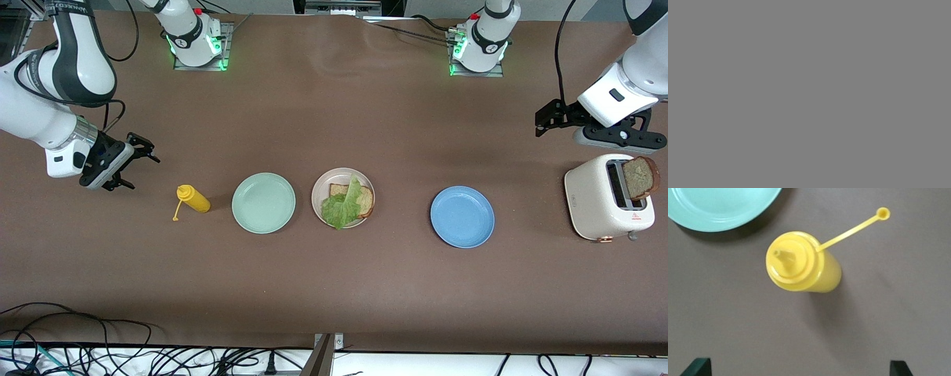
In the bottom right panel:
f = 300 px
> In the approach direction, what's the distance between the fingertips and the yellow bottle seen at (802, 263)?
approximately 6.4 centimetres
